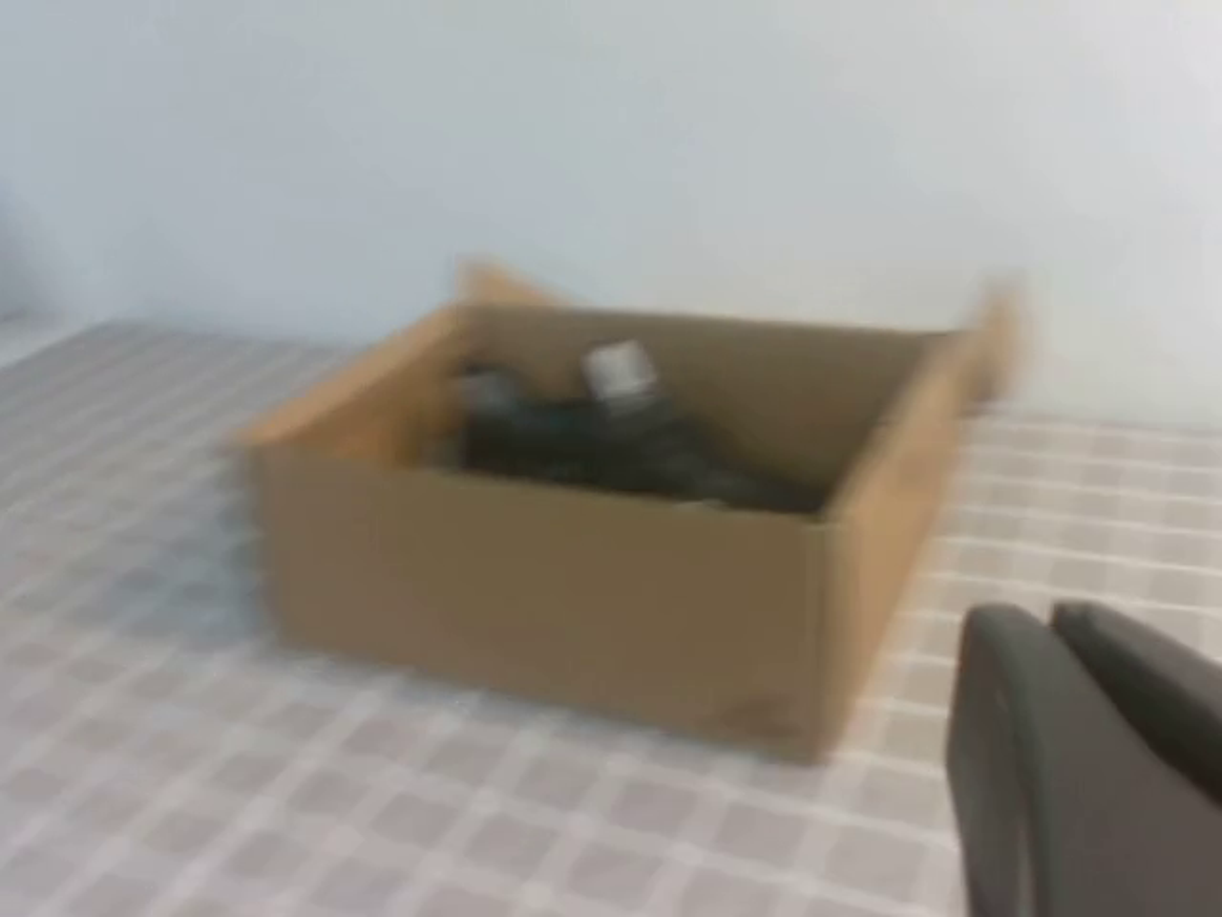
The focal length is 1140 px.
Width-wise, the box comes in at 35.0 centimetres.
